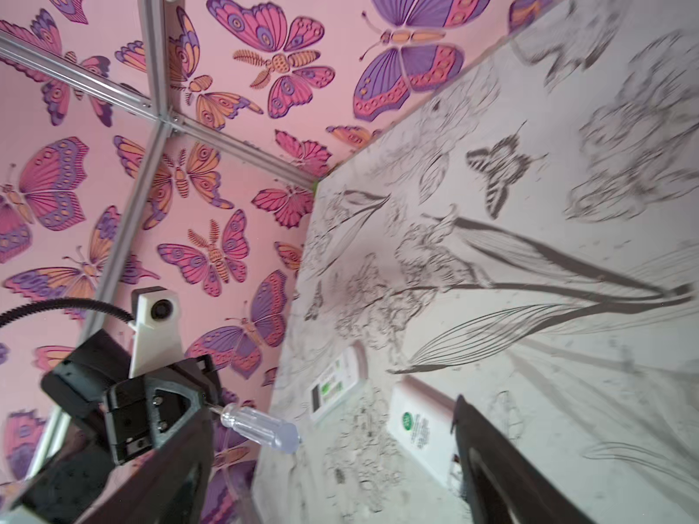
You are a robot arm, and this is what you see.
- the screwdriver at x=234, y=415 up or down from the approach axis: down
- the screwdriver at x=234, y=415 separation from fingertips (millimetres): 141
